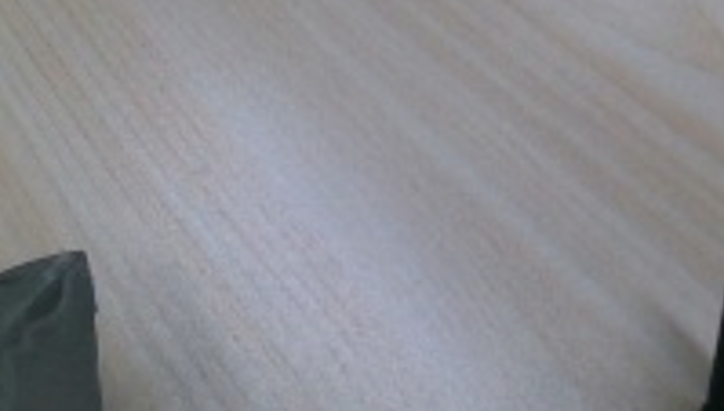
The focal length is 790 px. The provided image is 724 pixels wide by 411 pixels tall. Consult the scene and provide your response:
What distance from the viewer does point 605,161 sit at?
123 millimetres

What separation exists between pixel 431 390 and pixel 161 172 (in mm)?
52

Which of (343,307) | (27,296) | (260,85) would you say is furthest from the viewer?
(260,85)

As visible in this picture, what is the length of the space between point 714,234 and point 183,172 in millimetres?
79

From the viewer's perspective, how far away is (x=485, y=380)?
0.10 m

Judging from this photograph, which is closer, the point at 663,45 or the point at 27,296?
the point at 27,296

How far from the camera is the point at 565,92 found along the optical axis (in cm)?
13.0

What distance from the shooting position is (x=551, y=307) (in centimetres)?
11.0

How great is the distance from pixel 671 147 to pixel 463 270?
40 millimetres

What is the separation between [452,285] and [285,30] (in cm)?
5.4

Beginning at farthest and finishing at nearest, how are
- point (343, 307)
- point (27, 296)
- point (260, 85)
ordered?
1. point (260, 85)
2. point (343, 307)
3. point (27, 296)

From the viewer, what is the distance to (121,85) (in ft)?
0.42

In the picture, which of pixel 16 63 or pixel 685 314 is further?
pixel 16 63

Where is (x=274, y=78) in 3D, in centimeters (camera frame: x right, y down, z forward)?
(-1.4, -2.1, 13.0)

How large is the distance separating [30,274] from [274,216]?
0.135 feet

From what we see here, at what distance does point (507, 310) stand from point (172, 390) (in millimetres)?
47

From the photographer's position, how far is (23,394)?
74 mm

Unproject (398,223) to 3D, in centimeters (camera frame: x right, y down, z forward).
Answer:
(0.5, 0.3, 11.6)

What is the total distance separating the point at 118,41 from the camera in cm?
13.4

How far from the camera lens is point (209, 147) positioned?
123 mm

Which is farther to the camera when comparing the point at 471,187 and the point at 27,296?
the point at 471,187

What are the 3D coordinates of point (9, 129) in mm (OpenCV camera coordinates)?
(-56, -12, 124)

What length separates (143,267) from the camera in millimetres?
112
